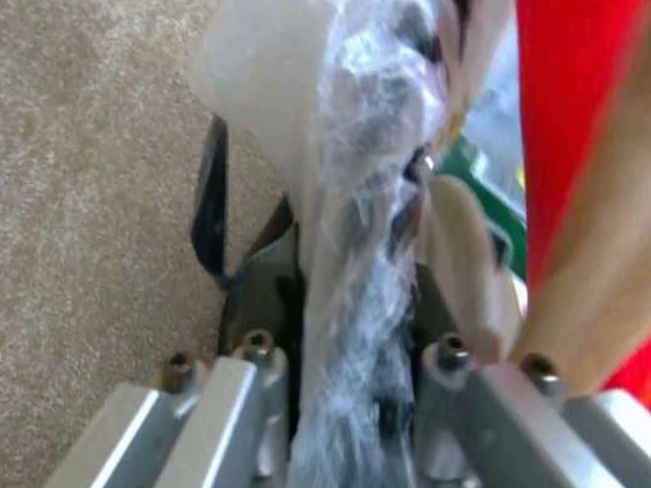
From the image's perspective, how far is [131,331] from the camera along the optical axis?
308 mm

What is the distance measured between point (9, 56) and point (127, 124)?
0.092 meters

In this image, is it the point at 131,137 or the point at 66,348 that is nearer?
the point at 66,348

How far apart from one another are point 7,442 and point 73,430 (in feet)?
0.131

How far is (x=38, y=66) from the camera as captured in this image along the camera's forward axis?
0.306m

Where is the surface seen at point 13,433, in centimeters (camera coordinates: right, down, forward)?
(-21.6, 9.8, 25.7)

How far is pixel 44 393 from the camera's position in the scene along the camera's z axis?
0.271 meters

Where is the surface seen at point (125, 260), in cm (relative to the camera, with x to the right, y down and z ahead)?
(-16.4, 1.0, 31.6)

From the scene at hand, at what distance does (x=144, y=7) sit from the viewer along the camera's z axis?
0.356 metres

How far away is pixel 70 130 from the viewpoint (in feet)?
1.015

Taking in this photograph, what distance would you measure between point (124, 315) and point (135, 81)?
0.154 m

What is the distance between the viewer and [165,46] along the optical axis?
362 mm

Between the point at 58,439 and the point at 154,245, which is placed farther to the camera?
the point at 154,245

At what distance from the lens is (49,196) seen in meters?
0.293

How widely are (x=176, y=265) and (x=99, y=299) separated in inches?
2.47

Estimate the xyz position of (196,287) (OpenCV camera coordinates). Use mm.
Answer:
(-111, 28, 335)

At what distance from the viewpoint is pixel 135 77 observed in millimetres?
345

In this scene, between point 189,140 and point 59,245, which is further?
point 189,140

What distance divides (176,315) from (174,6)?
0.218 meters

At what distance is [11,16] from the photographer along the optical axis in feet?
0.995
